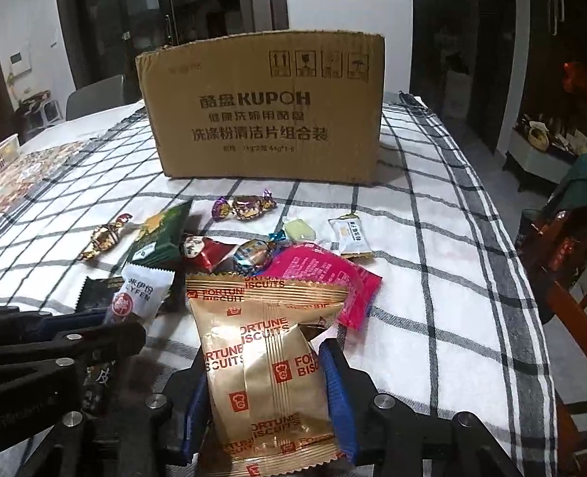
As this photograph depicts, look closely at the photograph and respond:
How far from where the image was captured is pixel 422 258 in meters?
0.212

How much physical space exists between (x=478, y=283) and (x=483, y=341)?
2.04 inches

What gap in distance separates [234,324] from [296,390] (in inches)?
1.25

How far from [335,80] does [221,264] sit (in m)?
0.176

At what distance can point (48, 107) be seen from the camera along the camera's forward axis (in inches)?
58.02

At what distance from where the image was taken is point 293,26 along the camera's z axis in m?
1.159

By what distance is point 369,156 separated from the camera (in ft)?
0.863

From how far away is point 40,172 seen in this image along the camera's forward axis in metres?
0.437

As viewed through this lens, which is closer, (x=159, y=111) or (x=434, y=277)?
(x=434, y=277)

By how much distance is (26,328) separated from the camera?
9.3 cm

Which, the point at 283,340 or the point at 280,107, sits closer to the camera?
the point at 283,340

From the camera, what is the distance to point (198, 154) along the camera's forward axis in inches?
11.38

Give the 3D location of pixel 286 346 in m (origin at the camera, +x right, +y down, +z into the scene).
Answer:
(-0.002, 0.036, 0.093)

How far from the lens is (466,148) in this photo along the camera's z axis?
7.376 ft

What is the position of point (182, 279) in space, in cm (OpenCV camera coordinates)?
(-7.6, 2.7, 19.0)

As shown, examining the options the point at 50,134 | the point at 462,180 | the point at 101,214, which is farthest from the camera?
the point at 50,134

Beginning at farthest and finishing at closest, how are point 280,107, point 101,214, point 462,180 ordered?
point 462,180 > point 101,214 > point 280,107

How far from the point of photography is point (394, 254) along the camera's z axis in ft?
0.708

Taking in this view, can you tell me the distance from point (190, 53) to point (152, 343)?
0.242 metres

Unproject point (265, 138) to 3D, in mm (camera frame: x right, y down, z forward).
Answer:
(-25, -96, 268)

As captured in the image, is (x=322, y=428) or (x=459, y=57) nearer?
(x=322, y=428)

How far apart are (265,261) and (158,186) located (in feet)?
0.644

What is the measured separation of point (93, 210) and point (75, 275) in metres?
0.111
